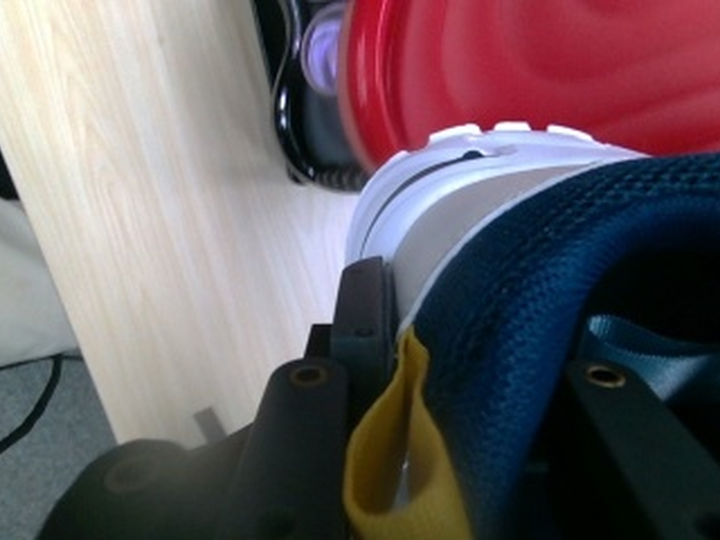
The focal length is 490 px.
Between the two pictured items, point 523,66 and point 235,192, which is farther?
point 235,192

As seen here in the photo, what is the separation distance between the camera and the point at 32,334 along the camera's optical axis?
53.8 centimetres

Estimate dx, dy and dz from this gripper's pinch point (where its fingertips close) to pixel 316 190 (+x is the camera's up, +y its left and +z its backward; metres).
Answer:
(0.089, 0.058, -0.394)

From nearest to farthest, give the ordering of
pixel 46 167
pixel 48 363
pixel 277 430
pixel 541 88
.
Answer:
pixel 277 430
pixel 541 88
pixel 46 167
pixel 48 363

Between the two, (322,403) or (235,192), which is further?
(235,192)

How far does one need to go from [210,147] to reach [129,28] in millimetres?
118

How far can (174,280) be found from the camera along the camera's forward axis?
19.20 inches

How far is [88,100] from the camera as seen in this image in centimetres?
43.7

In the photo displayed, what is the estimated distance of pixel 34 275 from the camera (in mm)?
525

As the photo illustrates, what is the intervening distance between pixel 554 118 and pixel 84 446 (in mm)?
1245

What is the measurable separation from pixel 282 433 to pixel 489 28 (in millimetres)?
190

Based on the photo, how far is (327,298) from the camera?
534 millimetres

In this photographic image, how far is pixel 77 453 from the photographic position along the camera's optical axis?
1.119 metres

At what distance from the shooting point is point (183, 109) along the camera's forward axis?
0.458 m

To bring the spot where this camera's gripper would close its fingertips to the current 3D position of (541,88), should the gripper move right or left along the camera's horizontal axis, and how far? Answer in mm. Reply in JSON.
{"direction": "right", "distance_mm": 60}

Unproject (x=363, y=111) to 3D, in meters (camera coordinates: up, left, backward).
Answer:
(0.062, -0.002, -0.191)

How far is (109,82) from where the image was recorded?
0.438 meters

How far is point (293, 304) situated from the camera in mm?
525

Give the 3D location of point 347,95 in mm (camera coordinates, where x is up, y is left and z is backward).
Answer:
(69, 5, -193)

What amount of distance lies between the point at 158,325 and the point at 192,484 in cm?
46.8

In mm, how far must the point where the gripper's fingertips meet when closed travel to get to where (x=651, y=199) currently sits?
52

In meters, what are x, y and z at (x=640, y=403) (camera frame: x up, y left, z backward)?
(-0.018, -0.038, -0.064)

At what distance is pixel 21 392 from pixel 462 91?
3.944 ft

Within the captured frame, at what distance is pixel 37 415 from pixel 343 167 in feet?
3.403

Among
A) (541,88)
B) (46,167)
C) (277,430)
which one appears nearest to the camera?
(277,430)

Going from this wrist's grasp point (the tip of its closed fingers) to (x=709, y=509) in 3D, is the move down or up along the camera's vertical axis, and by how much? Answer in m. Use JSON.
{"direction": "down", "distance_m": 0.018}

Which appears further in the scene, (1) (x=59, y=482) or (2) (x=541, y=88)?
(1) (x=59, y=482)
